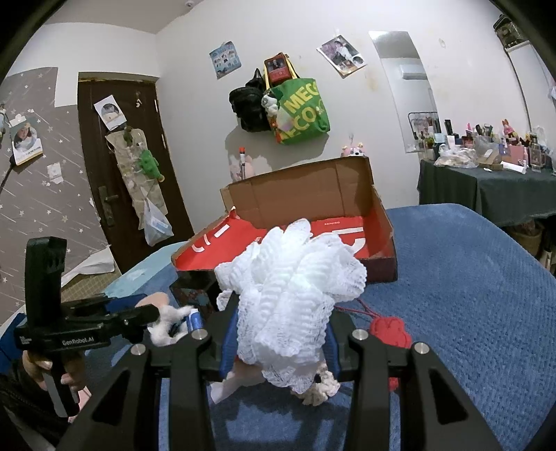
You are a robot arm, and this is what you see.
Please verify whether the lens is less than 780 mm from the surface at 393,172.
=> no
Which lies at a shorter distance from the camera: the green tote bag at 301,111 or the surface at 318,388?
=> the surface at 318,388
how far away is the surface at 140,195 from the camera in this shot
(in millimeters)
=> 1237 mm
